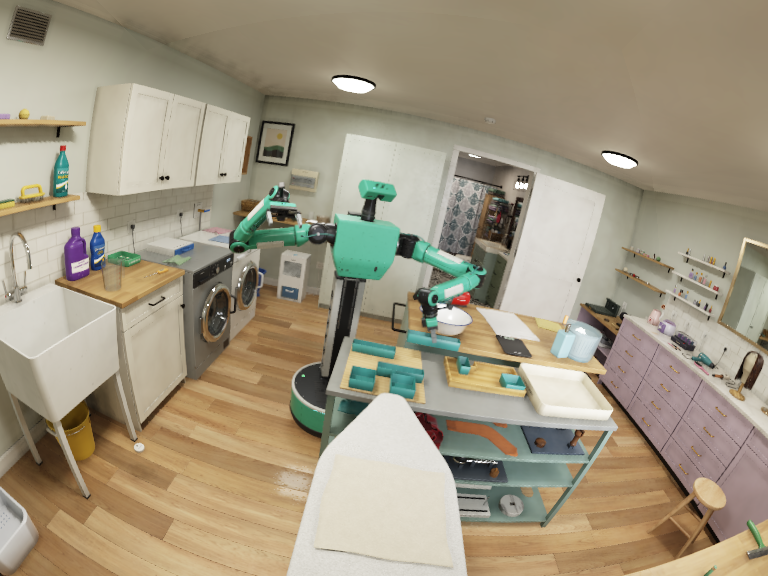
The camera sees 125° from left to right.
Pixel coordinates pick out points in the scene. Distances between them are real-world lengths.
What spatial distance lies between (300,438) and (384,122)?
10.849 feet

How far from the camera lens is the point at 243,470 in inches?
64.91

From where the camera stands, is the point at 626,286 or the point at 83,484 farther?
the point at 626,286

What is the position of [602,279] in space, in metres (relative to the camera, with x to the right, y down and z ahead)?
(2.935, -0.114, 4.098)

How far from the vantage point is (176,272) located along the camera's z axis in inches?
73.42

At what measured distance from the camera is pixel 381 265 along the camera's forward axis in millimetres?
1820

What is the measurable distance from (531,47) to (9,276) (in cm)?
270.3

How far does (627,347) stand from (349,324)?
9.430 feet

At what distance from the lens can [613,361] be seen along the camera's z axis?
3169mm

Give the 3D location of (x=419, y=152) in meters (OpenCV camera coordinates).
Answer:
(0.360, -1.372, 3.371)

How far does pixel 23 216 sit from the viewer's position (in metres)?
1.051

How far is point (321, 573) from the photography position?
530mm

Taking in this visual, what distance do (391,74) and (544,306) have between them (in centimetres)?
321.5

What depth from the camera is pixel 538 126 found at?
2642 mm

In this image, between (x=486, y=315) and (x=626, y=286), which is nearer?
(x=486, y=315)

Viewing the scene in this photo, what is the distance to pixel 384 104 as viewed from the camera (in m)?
3.346

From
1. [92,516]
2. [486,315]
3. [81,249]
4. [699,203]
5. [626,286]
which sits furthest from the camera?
[626,286]

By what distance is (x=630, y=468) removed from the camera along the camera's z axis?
6.746 ft

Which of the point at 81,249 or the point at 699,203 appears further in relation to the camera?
the point at 699,203

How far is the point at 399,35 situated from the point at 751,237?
11.104 ft

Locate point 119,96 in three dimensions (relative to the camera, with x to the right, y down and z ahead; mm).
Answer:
(-1417, -1026, 1308)

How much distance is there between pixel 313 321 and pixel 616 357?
10.744ft

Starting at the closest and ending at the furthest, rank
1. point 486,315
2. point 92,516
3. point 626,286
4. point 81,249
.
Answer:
point 92,516, point 81,249, point 486,315, point 626,286
